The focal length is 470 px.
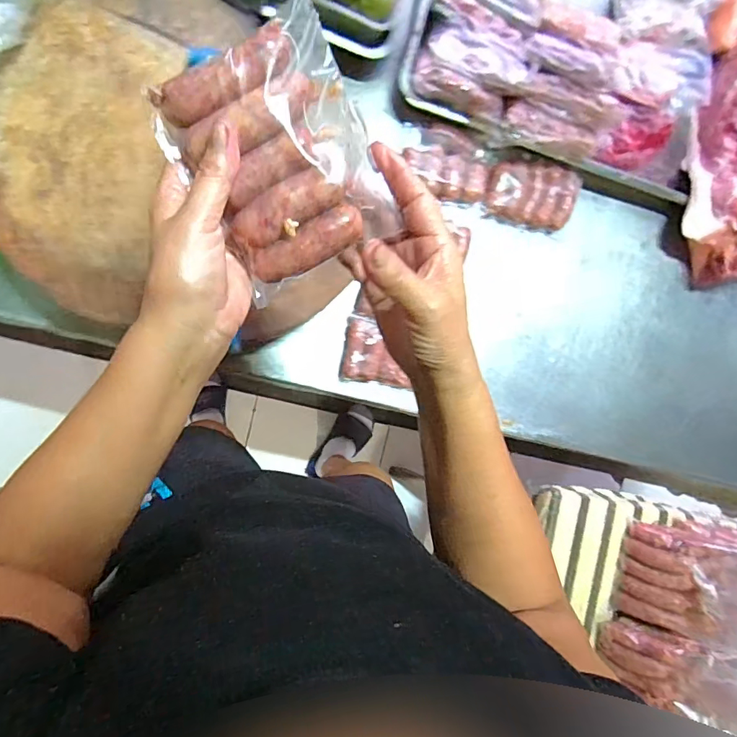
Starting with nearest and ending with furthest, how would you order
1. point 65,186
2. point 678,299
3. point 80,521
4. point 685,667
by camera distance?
1. point 80,521
2. point 65,186
3. point 685,667
4. point 678,299

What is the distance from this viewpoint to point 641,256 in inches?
30.51

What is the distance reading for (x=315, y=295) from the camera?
1.888 ft

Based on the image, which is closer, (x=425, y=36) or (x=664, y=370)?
(x=425, y=36)

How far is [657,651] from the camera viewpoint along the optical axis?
654mm

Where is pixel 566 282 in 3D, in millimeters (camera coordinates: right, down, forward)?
(298, -130, 760)

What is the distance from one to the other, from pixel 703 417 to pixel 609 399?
0.633 feet

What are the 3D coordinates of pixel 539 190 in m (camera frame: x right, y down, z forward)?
(0.241, -0.255, 0.716)

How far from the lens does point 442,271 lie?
317mm

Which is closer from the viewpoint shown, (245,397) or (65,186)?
(65,186)

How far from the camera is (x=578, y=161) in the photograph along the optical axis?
0.697 meters

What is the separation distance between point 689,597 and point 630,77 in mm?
713

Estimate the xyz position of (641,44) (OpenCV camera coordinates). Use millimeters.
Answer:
(376, -451, 717)

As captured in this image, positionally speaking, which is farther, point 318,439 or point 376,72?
point 318,439

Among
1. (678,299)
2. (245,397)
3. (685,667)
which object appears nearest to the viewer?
(685,667)

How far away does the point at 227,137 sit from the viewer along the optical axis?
264 millimetres

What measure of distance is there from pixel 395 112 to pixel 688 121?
0.450 m

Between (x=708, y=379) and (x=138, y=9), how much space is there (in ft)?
3.182

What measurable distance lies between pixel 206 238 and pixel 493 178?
553mm

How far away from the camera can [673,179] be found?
0.792 metres

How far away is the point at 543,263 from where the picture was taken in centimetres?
74.8

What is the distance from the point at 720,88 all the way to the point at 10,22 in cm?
90.4

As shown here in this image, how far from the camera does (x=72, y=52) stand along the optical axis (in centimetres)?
50.7
